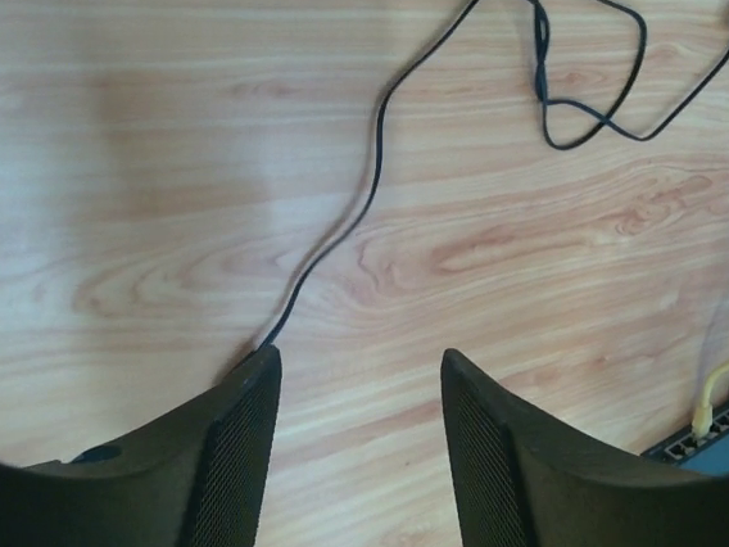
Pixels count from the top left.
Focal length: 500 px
Distance of point column 449, row 274 from the lens?
Answer:
25.7 cm
Can you tell how far point column 417, row 23 is from the camera?
Answer:
20.3 cm
Tell me which of point column 211, row 514 and point column 73, row 147 is more distant from the lens.
Answer:
point column 73, row 147
What's the z-distance of point column 372, row 62 from the camera?
Answer:
20.1 cm
How far into the scene is point column 443, row 136, counting from the camera?
Answer:
22.7 cm
How far is point column 36, row 138 from where the picture was taken?
Answer:
16.3 cm
How far is it from point column 73, row 147 over to point column 211, row 514?
Answer:
14.0 cm
